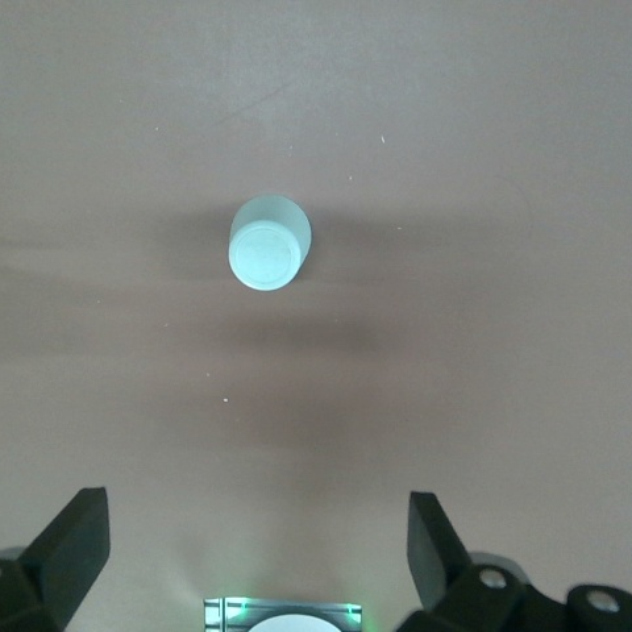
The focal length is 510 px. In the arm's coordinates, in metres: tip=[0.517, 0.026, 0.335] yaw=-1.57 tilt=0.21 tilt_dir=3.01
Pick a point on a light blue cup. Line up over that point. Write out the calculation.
Light blue cup: at (271, 229)
Where the gripper would land: (290, 267)
Offset right in the image ≈ -0.012 m
Offset up in the image ≈ 0.049 m
Image right, in the arm's axes = (cos(yaw), sin(yaw)) = (cos(-1.57), sin(-1.57)) = (0.001, -1.000)
Image up, in the arm's axes = (-sin(yaw), cos(yaw)) = (1.000, 0.001)
Move = offset right * image right + offset up * image up = -0.012 * (0.001, -1.000) + 0.049 * (1.000, 0.001) = (0.049, 0.012) m
Goal = tip + move = (0.517, 0.026) + (0.049, 0.012) = (0.566, 0.038) m
Length of the move = sqrt(0.049^2 + 0.012^2) = 0.050 m
Lined up before moving (within 0.02 m)? 0.050 >= 0.02, so no
